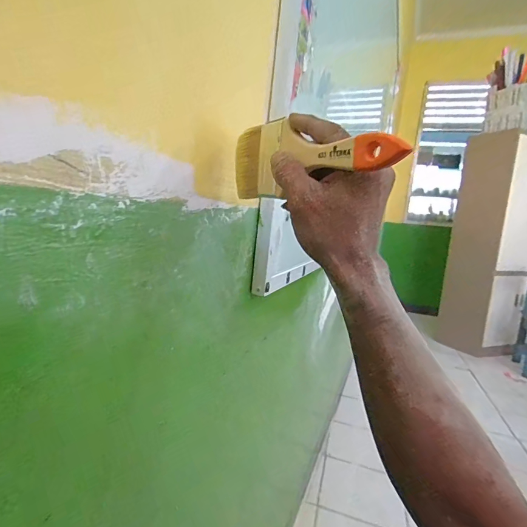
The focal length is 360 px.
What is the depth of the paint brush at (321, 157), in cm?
31.6
